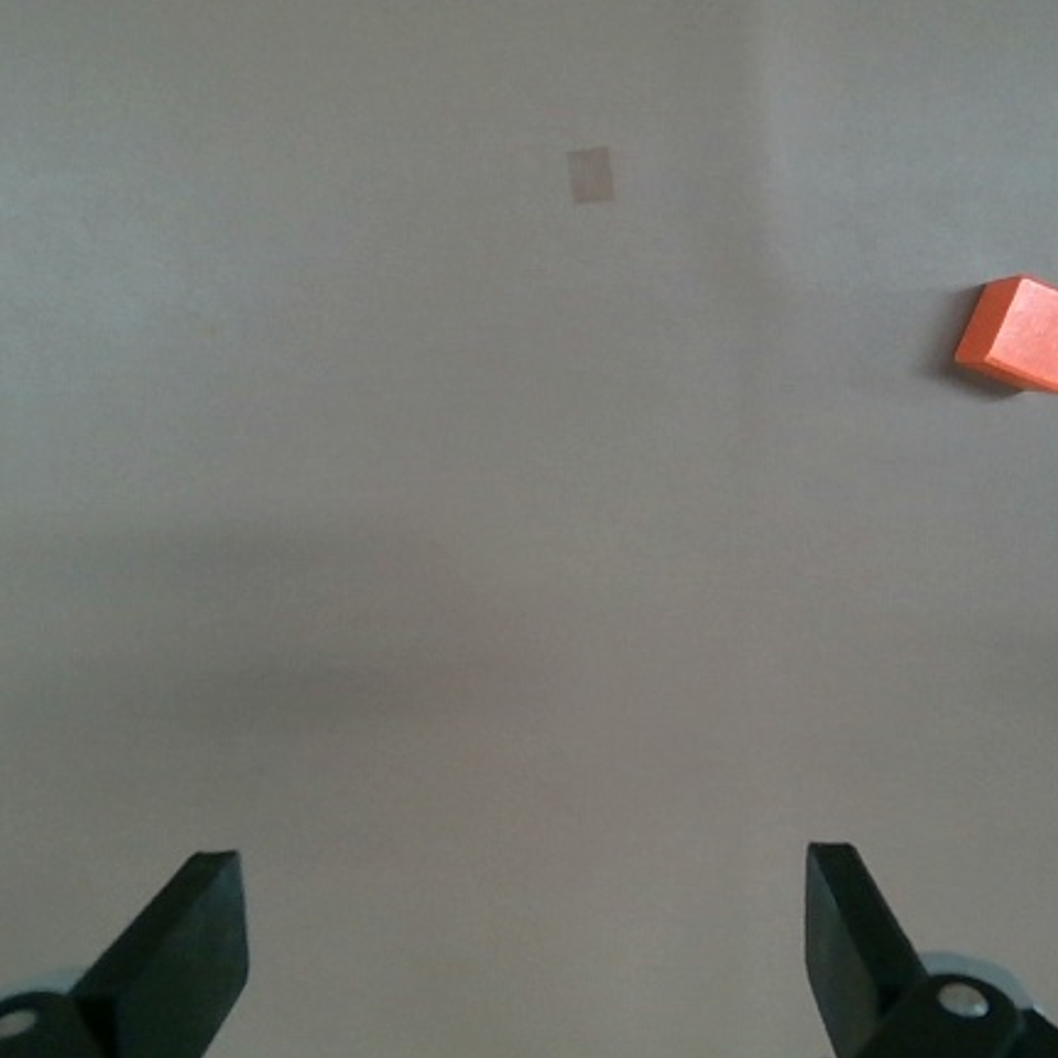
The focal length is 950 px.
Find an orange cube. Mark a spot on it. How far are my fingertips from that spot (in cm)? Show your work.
Where the fingertips would meet: pixel (531, 864), depth ~ 16.4 cm
Orange cube: pixel (1032, 329), depth ~ 49.7 cm
Ahead = object depth - fingertip depth = 49.7 - 16.4 = 33.3 cm
Right of the fingertips ~ 24.3 cm
Down from the fingertips ~ -15.5 cm
Straight-line distance = sqrt(ahead**2 + right**2 + down**2) = sqrt(33.3**2 + 24.3**2 + (-15.5)**2) = 44.0 cm
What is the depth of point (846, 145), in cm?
52.9
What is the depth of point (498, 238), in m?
0.54
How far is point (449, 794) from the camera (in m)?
0.59
